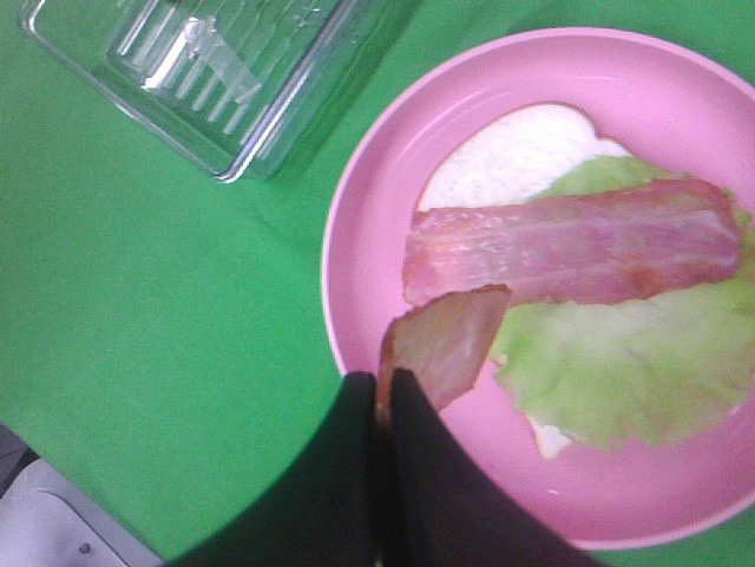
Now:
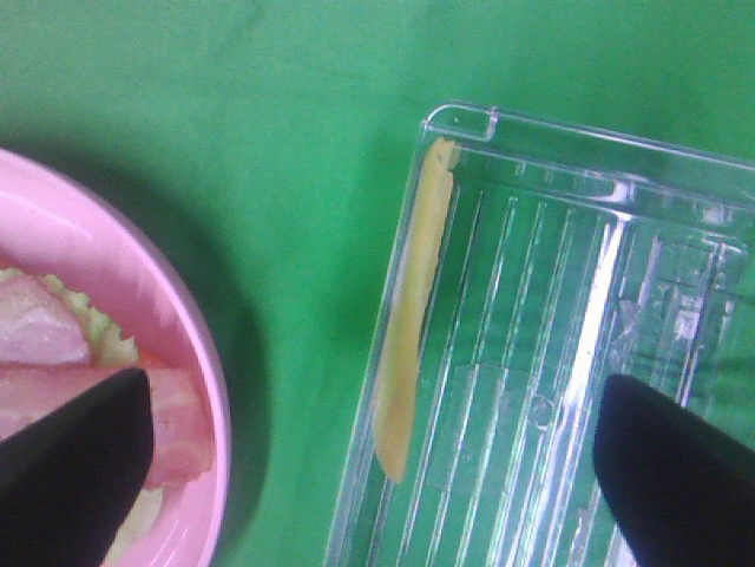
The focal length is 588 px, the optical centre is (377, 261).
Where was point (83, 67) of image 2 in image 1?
out of view
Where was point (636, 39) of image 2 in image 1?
out of view
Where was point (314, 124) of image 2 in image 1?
out of view
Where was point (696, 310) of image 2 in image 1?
out of view
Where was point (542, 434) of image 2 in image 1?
out of view
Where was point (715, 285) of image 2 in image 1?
out of view
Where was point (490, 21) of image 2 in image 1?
out of view
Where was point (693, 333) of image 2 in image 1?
out of view
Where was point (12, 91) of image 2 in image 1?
[689, 30]
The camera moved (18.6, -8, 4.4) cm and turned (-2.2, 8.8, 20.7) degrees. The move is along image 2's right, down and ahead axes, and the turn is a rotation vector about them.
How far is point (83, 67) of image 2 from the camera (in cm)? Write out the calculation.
In image 1: out of view, so can't triangulate
Depth by eye ≈ 22.1 cm
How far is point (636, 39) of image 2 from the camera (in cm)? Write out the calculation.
In image 1: out of view, so can't triangulate
Depth by eye ≈ 21.5 cm
